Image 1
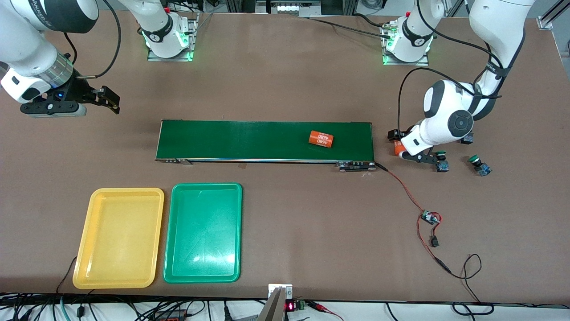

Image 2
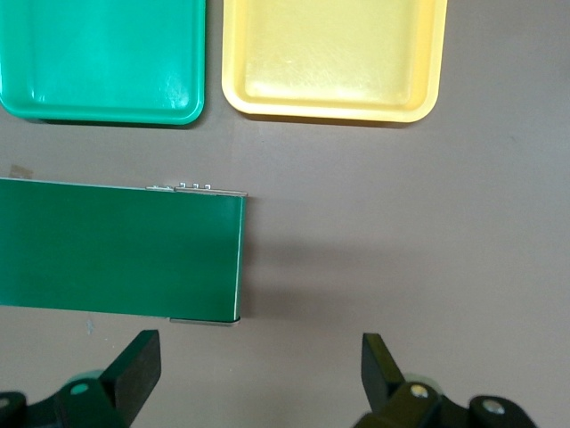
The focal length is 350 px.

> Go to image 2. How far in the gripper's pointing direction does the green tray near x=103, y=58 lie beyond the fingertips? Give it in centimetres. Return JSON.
{"estimate_cm": 30.3}
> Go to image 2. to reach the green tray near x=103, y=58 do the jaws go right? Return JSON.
{"estimate": false}
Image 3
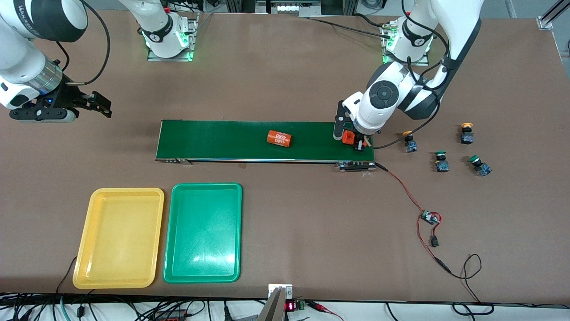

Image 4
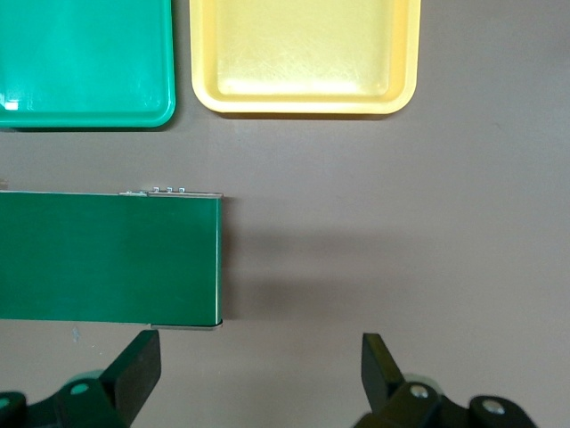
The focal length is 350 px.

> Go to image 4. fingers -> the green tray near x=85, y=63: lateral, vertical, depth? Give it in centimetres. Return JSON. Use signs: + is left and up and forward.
{"left_cm": 23.9, "up_cm": 21.7, "forward_cm": 29.2}
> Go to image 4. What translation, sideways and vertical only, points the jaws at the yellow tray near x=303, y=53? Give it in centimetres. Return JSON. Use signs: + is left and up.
{"left_cm": -3.3, "up_cm": 22.7}
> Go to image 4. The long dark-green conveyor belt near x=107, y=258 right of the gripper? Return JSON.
{"estimate": false}
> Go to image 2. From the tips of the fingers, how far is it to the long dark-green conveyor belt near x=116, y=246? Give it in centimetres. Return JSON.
{"estimate_cm": 29.7}
